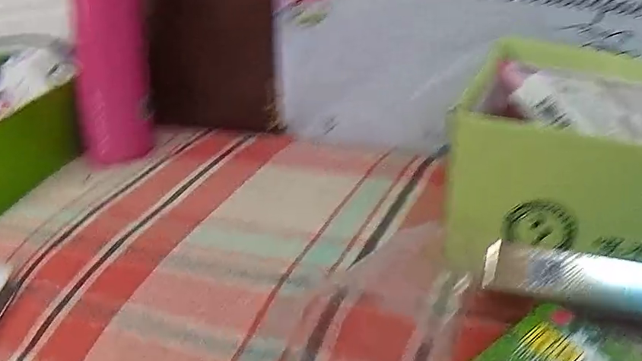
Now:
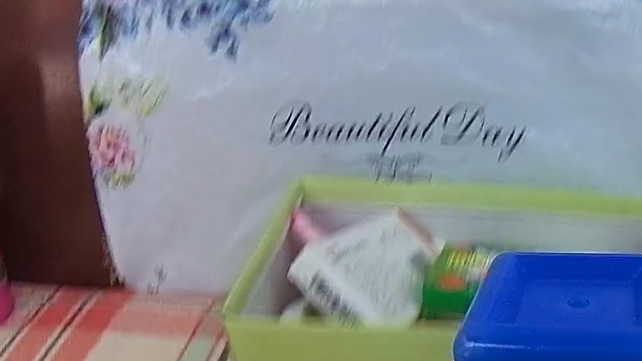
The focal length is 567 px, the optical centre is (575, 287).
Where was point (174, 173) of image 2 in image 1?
[370, 18]
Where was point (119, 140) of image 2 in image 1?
out of view
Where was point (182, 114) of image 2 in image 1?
out of view
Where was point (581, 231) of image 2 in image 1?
out of view
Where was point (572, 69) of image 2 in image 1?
out of view
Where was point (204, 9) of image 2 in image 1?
out of view
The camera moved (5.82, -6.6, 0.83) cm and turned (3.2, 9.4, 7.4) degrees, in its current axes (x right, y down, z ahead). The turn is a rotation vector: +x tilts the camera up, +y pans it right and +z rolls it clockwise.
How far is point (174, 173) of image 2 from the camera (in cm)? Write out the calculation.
Same point in image 1: (370, 18)
Lens distortion: too large to triangulate
Depth by eye ≈ 31.4 cm
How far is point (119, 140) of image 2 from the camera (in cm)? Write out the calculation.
Same point in image 1: out of view, so can't triangulate
Depth by eye ≈ 28.8 cm
